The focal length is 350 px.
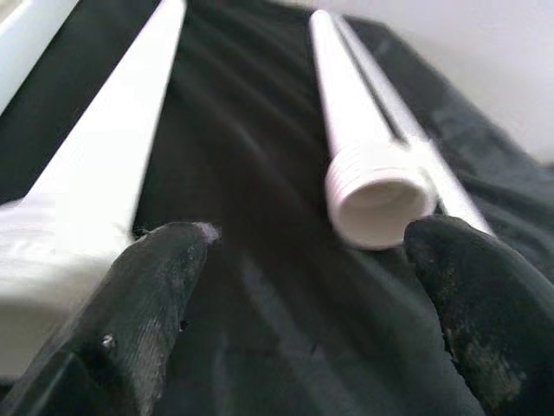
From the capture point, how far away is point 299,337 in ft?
0.466

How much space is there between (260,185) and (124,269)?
13.6 centimetres

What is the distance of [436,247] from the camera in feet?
0.285

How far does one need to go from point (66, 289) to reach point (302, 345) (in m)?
0.088

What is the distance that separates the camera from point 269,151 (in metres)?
0.229

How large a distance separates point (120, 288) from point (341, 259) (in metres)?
0.123

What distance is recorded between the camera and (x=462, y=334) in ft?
0.236

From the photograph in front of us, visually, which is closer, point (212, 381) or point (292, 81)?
point (212, 381)

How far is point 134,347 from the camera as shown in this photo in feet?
0.199

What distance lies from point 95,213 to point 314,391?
10.2 centimetres

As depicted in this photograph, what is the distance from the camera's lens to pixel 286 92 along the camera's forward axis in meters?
0.289

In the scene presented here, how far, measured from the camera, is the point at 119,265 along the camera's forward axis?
2.80 inches

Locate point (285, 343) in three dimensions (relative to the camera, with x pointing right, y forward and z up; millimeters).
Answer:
(4, 139, -56)

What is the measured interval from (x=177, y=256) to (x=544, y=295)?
73 mm

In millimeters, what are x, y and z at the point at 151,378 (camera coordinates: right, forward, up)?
(-23, 66, -33)

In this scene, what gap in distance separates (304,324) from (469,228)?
8.3 cm

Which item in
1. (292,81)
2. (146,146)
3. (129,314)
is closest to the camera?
(129,314)

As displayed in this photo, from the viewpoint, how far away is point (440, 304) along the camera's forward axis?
83 mm

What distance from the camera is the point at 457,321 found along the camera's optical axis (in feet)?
0.244

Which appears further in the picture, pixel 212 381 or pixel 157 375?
pixel 212 381

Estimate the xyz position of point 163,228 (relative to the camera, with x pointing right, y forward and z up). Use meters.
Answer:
(-0.029, 0.091, -0.007)

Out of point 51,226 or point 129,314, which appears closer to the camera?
point 129,314

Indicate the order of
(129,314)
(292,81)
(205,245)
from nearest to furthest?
(129,314) < (205,245) < (292,81)
